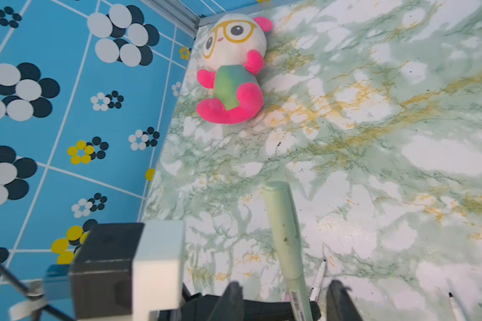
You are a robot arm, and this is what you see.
How far are the tips of the gripper jaws from the green pen at column 283, row 219? -> around 5.4 cm
